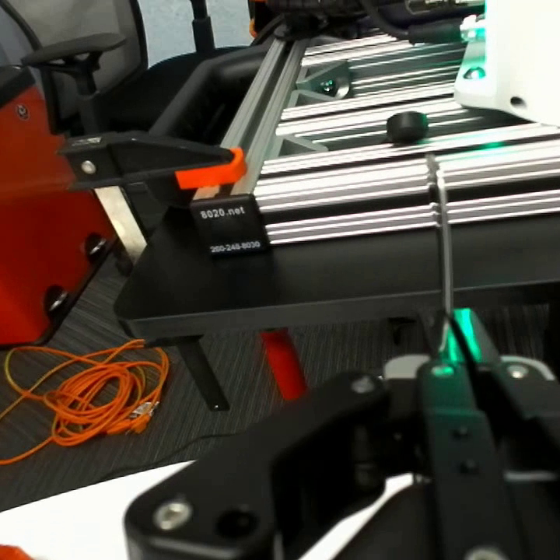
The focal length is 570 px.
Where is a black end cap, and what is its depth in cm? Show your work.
Location: (230, 226)
Edge pixels: (199, 231), (263, 221)
Span in the image = sqrt((263 - 199)^2 + (231 - 221)^2) = 65 px
Actual span: about 3.8 cm
Distance = focal length * actual span / span in the image = 570 * 3.8 / 65 = 33.3 cm
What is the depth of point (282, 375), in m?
0.445
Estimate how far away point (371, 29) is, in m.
0.512
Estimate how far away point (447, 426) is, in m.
0.100
